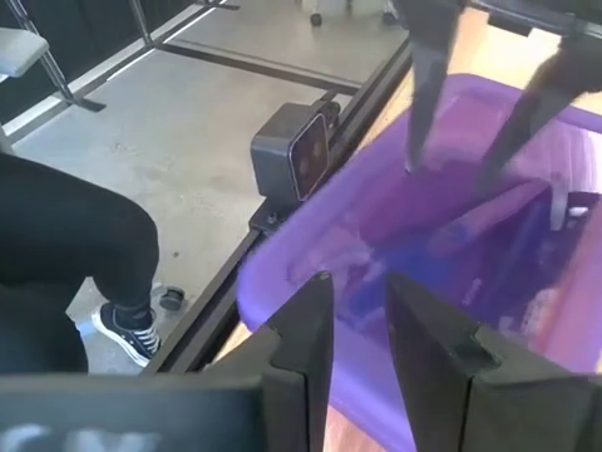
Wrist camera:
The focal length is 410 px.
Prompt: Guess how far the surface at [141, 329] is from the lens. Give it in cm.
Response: around 96.5 cm

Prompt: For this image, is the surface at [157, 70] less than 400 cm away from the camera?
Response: yep

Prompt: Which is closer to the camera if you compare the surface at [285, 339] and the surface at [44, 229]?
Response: the surface at [285, 339]

